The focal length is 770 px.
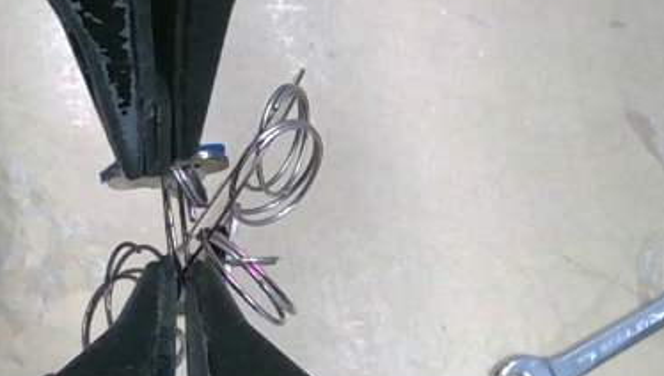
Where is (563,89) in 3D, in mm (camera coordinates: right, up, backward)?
(128, 57, -464)

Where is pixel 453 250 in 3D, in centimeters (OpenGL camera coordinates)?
(6.1, -3.2, -42.1)

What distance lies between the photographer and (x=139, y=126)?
10.8 cm

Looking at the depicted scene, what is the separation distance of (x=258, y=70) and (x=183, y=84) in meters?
0.296

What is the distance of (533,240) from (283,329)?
0.149 meters

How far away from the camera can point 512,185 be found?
0.441 metres

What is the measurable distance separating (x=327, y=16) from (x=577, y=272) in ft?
0.634

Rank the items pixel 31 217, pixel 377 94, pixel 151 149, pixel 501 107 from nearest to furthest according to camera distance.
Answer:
pixel 151 149, pixel 31 217, pixel 377 94, pixel 501 107

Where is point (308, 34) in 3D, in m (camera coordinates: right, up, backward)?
(-0.014, 0.081, -0.410)

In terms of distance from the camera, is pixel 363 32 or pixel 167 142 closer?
pixel 167 142

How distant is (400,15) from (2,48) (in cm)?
21.3

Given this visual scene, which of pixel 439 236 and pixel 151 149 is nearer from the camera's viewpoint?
pixel 151 149

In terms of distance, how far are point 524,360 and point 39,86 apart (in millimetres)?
282

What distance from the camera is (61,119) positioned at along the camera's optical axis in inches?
13.97

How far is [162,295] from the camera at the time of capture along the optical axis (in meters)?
0.126

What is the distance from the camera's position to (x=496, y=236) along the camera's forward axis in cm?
43.2

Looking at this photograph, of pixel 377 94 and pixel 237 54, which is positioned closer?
pixel 237 54

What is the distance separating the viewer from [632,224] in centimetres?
46.6

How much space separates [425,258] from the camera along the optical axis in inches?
16.33

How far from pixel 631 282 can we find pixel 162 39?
41.2 centimetres

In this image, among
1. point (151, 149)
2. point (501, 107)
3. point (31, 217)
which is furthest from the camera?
point (501, 107)

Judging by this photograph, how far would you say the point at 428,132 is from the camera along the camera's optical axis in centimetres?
42.7

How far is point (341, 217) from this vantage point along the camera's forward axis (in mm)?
401
